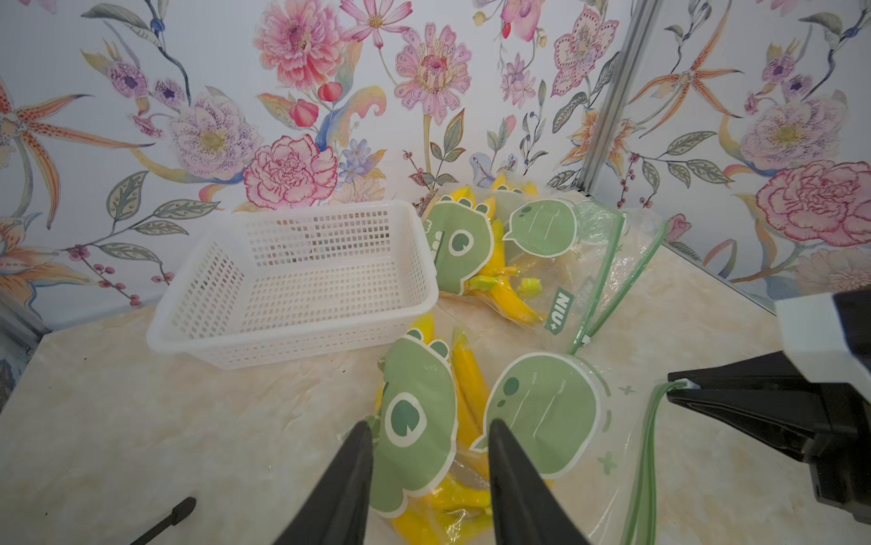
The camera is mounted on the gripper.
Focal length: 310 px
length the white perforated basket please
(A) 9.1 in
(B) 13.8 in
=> (B)
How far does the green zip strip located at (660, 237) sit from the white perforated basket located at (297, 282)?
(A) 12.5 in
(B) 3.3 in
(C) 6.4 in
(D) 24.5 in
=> (D)
